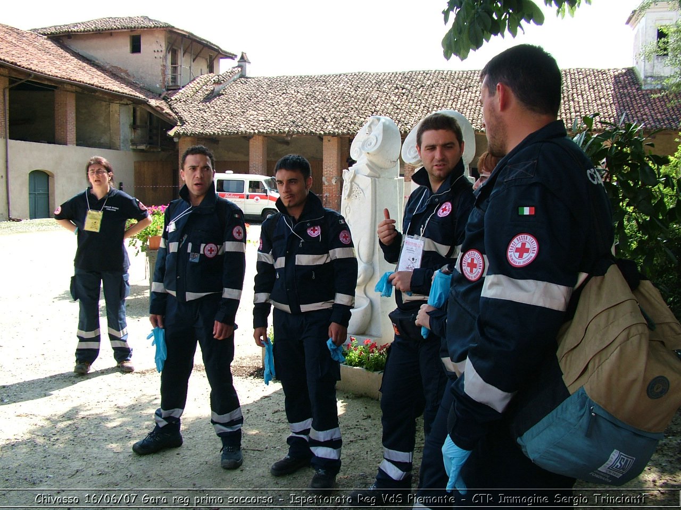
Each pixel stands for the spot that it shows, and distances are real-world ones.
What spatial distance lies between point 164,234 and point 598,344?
316 centimetres

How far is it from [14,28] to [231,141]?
38.3 ft

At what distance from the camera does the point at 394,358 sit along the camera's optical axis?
2963mm

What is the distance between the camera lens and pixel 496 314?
5.09 ft

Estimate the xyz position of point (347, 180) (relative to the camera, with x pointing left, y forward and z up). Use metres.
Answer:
(-0.07, 5.55, 0.73)

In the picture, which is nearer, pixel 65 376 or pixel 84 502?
pixel 84 502

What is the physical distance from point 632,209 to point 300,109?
25.9 metres

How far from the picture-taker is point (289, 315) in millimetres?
3488

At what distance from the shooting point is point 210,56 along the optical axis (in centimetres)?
3672

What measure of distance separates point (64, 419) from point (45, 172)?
23.7m

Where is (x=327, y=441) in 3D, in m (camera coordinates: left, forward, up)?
(0.08, 3.39, -1.13)

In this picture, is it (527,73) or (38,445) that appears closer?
(527,73)

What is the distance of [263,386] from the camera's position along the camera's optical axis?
17.2 feet

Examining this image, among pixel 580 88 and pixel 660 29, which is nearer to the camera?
pixel 660 29

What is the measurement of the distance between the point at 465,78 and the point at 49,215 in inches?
844

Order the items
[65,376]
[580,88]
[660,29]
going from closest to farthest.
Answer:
[65,376], [660,29], [580,88]

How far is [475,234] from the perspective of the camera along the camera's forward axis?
1797mm

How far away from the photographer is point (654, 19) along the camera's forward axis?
88.1 feet

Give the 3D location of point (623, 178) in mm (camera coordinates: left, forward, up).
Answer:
(-1960, 3881, 532)

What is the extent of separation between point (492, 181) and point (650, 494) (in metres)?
2.67

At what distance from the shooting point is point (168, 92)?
32.3 m

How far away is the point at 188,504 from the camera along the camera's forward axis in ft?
10.4

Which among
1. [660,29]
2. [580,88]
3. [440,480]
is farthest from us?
[580,88]
